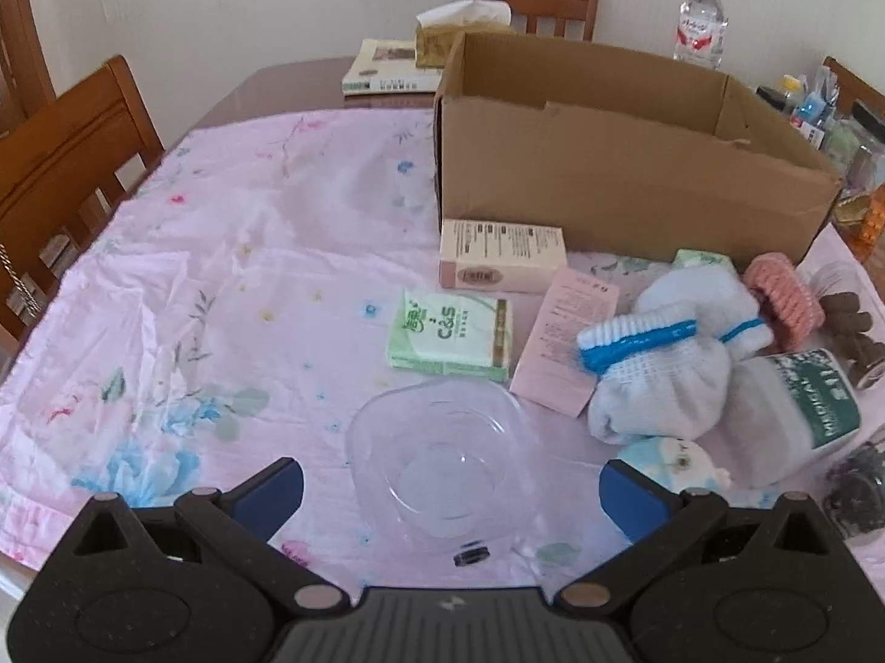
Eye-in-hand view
From the image, the width of the green tissue pack is estimated at 0.06 m.
Measured from the camera, the farther of the green tissue pack and the book seen at (x=384, y=66) is the book.
